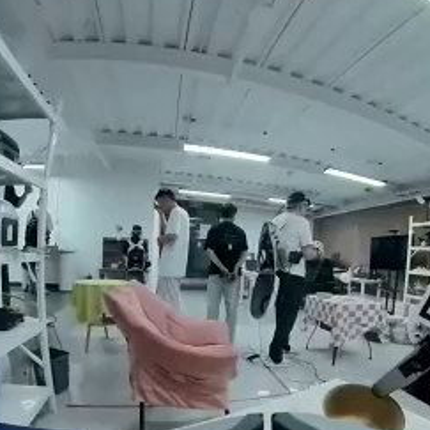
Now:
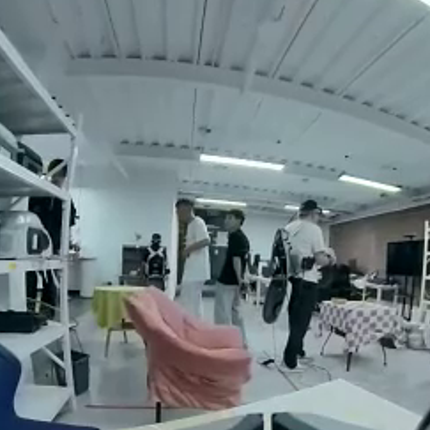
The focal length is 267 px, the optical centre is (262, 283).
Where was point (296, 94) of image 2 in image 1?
[284, 85]
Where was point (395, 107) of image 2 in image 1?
[384, 101]
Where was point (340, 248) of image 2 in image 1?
[325, 242]
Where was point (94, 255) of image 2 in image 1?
[73, 248]
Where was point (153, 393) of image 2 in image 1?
[136, 392]
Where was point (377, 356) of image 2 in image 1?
[362, 350]
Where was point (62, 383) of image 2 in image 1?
[41, 382]
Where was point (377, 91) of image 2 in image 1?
[367, 84]
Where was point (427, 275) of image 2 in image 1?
[410, 269]
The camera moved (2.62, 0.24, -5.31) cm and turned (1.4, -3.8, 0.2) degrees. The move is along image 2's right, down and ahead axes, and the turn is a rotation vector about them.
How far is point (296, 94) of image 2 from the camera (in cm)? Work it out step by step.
Match in image 1: (284, 85)
Lens distortion: too large to triangulate
Depth by eye ~ 234.6 cm
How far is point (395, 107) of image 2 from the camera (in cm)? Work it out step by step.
Match in image 1: (384, 101)
Lens distortion: too large to triangulate
Depth by eye ~ 251.7 cm
